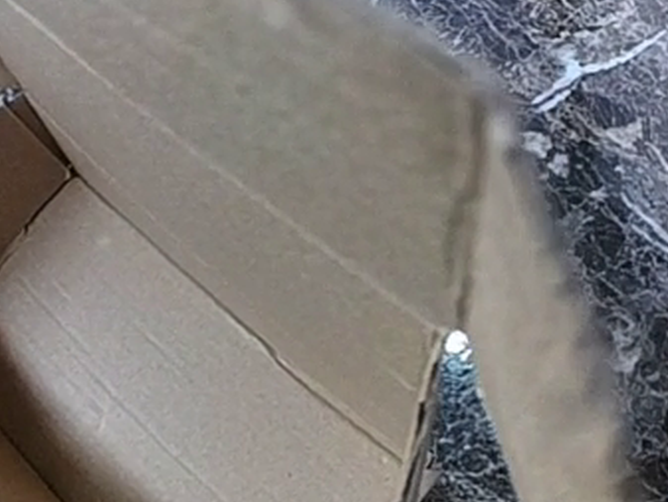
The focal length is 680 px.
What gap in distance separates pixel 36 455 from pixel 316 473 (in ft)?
0.353

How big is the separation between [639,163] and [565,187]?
29mm

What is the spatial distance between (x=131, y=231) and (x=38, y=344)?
57 mm

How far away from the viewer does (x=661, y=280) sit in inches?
8.01

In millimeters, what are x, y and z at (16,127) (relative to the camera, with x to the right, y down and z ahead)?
(-118, -45, 232)

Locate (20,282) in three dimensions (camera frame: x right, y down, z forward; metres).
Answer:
(-0.125, 0.013, 0.252)

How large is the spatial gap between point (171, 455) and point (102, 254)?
0.080 metres

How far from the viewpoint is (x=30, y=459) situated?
230mm

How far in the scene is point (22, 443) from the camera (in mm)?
233

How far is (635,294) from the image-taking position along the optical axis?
0.671 feet

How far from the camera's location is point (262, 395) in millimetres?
223

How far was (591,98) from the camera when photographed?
251mm

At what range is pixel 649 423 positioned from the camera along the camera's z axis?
18.2 cm

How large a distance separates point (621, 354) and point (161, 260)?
162mm

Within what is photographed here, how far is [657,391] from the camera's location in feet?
0.610

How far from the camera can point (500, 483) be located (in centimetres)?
19.0

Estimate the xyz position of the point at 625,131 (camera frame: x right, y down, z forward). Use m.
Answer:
(0.110, -0.045, 0.238)
